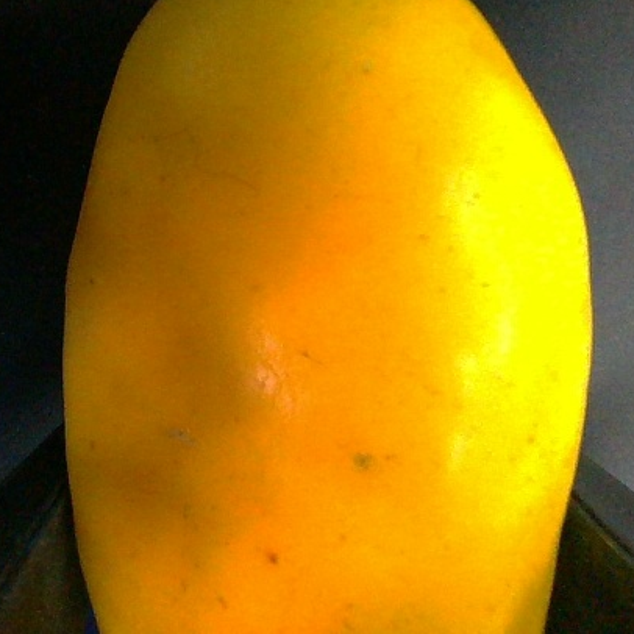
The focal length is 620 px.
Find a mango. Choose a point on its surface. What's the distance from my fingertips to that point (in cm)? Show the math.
Where the fingertips would meet: at (279, 406), depth ≈ 10.0 cm
Mango: at (324, 305), depth ≈ 6.0 cm
Forward = object depth − fingertip depth = 6.0 − 10.0 = -4.0 cm
Right of the fingertips ≈ 0.1 cm
Down from the fingertips ≈ -1.9 cm
Straight-line distance = √(forward² + right² + down²) = √((-4.0)² + 0.1² + (-1.9)²) = 4.4 cm
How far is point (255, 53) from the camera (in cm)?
6.2
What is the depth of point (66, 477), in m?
0.076
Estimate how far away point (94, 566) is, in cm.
7.2
